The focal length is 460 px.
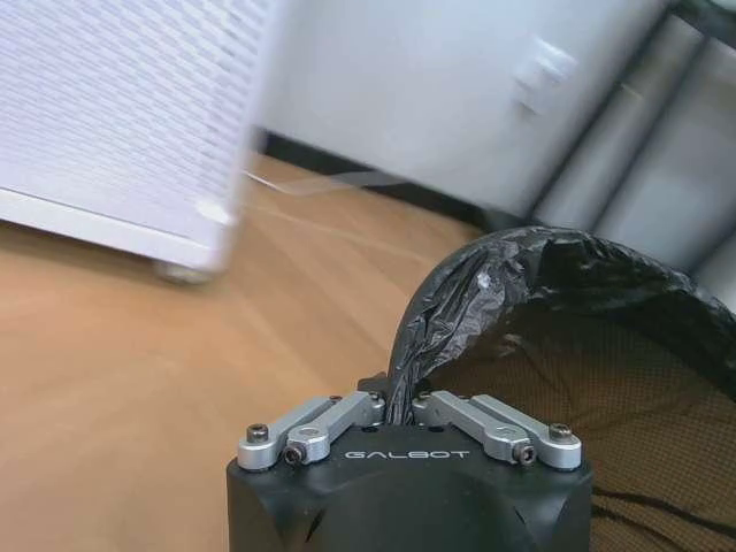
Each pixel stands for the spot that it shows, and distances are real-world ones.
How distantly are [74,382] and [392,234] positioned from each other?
25.97 inches

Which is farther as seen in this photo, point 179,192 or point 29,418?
point 179,192

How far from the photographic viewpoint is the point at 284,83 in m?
0.949

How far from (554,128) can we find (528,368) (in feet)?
2.990

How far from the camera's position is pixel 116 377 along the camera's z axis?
1.611 feet

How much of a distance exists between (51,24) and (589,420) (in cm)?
54.6

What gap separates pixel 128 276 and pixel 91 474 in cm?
27.8

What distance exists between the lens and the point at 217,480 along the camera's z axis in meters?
0.448

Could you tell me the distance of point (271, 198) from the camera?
90.6 cm

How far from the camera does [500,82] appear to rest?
37.90 inches

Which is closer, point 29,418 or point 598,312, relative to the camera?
point 598,312

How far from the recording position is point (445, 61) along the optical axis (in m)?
0.934

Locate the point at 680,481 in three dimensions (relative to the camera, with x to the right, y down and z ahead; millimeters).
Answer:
(169, 109, 243)

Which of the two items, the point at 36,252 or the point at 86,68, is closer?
the point at 86,68

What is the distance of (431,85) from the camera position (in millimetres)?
963

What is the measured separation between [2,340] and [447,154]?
2.916 ft

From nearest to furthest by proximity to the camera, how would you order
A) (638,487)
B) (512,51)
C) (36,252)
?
(638,487), (36,252), (512,51)

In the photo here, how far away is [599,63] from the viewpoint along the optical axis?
947 millimetres

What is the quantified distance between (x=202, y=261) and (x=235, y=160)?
143 millimetres

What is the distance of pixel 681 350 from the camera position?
25.1 centimetres

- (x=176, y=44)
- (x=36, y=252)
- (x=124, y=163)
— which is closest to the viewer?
(x=176, y=44)

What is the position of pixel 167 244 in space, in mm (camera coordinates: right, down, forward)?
(-250, -45, 559)

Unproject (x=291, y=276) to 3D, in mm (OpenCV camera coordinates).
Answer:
(-127, -6, 740)
